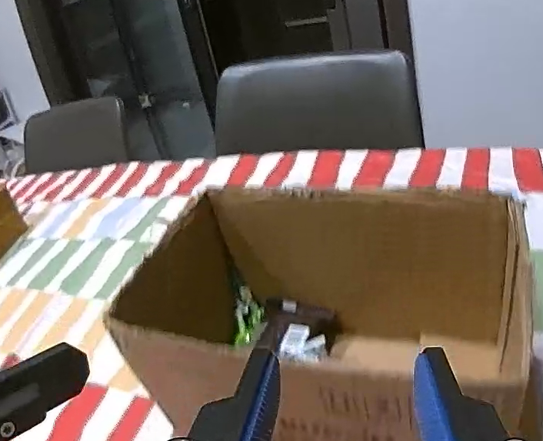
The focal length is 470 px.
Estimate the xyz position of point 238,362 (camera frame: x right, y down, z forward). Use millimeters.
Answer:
(-17, 68, 221)

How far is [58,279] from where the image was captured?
1.966 ft

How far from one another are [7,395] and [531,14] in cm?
137.4

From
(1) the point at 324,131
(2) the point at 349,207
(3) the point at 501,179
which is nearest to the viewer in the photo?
(2) the point at 349,207

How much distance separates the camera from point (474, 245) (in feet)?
0.973

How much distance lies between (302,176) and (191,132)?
138.4 centimetres

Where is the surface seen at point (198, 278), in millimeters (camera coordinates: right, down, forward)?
(-56, 43, 356)

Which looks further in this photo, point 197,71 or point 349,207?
point 197,71

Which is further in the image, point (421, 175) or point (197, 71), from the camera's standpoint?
point (197, 71)

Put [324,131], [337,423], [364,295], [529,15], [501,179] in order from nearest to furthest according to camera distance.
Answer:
1. [337,423]
2. [364,295]
3. [501,179]
4. [324,131]
5. [529,15]

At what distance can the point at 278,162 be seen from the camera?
71.2 cm

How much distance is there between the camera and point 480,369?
0.326 m

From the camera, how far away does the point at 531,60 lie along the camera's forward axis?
1146 millimetres

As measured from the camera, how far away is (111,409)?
39.7 centimetres

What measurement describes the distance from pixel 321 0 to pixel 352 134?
276.8cm

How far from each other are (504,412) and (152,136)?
1.971 meters

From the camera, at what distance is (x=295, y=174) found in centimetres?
66.5

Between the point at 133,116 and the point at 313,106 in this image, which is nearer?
the point at 313,106

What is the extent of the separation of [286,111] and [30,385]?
0.733m

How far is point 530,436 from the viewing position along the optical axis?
273mm

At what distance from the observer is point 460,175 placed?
0.566 meters

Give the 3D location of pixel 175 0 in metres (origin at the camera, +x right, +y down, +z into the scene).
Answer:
(-0.367, -0.786, 1.561)

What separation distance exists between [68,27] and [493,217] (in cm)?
202.9
